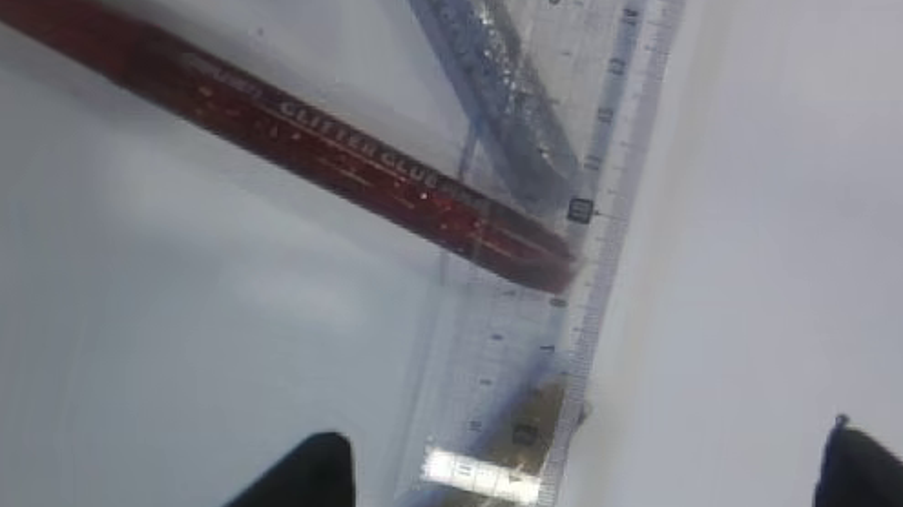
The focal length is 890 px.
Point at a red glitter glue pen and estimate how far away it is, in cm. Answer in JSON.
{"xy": [145, 59], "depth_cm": 17.3}
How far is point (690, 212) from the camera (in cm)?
19.8
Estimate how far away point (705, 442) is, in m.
0.208
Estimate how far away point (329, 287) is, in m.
0.195
